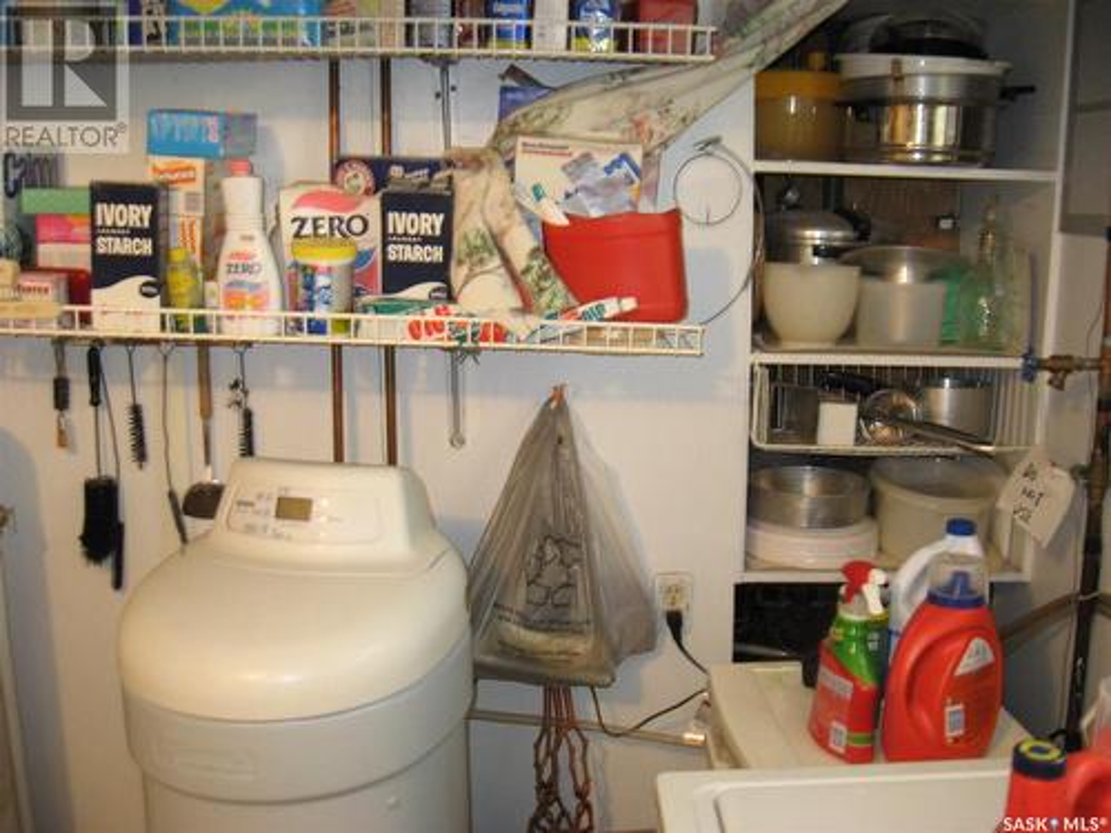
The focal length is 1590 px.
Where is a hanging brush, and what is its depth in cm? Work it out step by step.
Position in the image: (103, 487)
Endpoints: (94, 345), (114, 587)
Size in pixels = √((114 − 94)² + (587 − 345)²) = 243 px
Actual size ≈ 37.1 cm
Distance = focal length × actual size ÷ size in pixels = 1590 × 37.1 ÷ 243 = 242.8 cm
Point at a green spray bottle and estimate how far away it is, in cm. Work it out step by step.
Position in the image: (852, 667)
Endpoints: (843, 758), (865, 563)
Size in pixels = √((865 − 843)² + (758 − 563)²) = 196 px
Actual size ≈ 24.3 cm
Distance = focal length × actual size ÷ size in pixels = 1590 × 24.3 ÷ 196 = 197.1 cm
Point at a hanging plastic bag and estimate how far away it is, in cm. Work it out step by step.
Position in the image: (558, 567)
Endpoints: (554, 394), (561, 683)
Size in pixels = √((561 − 554)² + (683 − 394)²) = 289 px
Actual size ≈ 42.9 cm
Distance = focal length × actual size ÷ size in pixels = 1590 × 42.9 ÷ 289 = 236.0 cm
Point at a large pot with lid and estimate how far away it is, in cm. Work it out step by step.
Position in the image: (921, 107)
Endpoints: (845, 101), (996, 109)
Size in pixels = √((996 − 845)² + (109 − 101)²) = 151 px
Actual size ≈ 22.6 cm
Distance = focal length × actual size ÷ size in pixels = 1590 × 22.6 ÷ 151 = 238.0 cm
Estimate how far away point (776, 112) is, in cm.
242.3
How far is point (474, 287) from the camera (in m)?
2.18
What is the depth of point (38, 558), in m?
2.47
